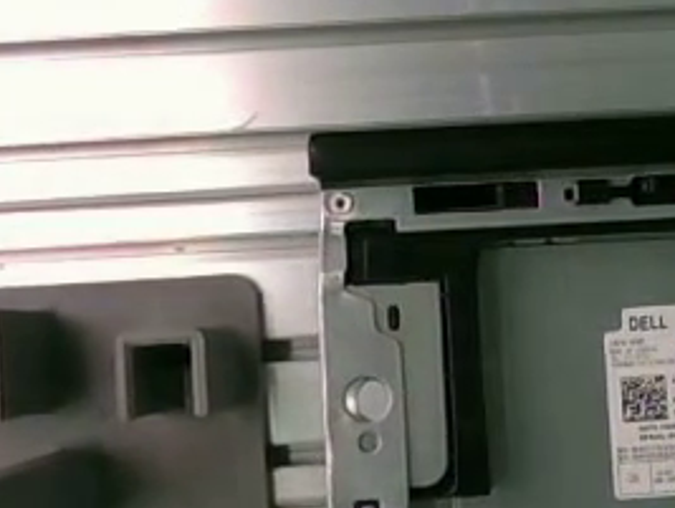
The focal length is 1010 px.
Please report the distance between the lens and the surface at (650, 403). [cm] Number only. 21.4
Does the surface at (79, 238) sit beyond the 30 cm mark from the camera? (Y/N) Y
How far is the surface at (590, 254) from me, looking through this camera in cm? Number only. 21.8
